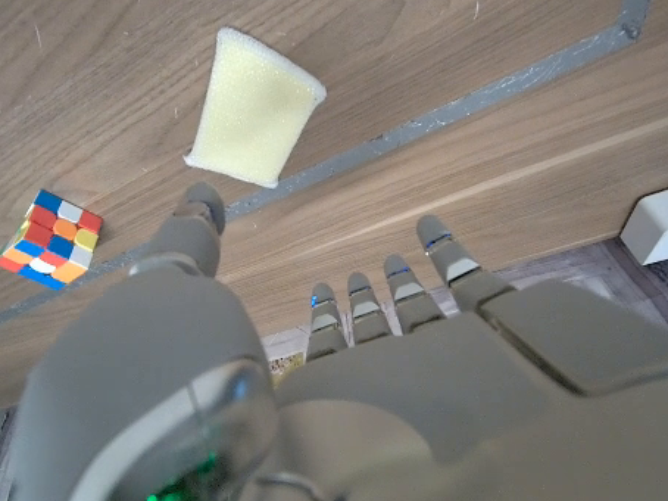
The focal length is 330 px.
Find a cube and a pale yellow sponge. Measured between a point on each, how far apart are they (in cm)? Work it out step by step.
Cube: pixel (47, 249), depth: about 28.8 cm
Pale yellow sponge: pixel (264, 93), depth: about 23.3 cm
Gap in the image plane: about 22.1 cm
Depth gap = 28.8 - 23.3 = 5.5 cm
Total distance = sqrt(gap in the image plane^2 + depth gap^2) = sqrt(22.1^2 + 5.5^2) = 22.8 cm
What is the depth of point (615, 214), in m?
0.384
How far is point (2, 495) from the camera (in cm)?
68.8
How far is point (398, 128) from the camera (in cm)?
28.0
